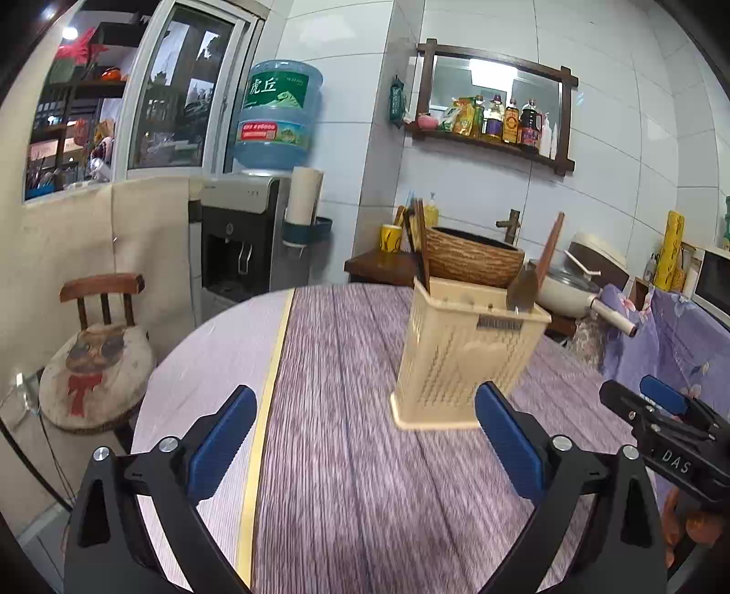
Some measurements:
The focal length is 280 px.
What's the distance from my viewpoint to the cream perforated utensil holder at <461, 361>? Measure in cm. 25.2 cm.
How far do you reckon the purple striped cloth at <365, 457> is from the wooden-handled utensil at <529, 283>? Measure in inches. 9.7 in.
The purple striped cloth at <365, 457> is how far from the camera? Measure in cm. 24.6 cm.
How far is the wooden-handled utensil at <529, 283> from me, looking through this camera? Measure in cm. 26.3 cm.
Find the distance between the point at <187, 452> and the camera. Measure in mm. 62 mm.
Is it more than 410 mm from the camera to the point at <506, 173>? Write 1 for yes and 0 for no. 1
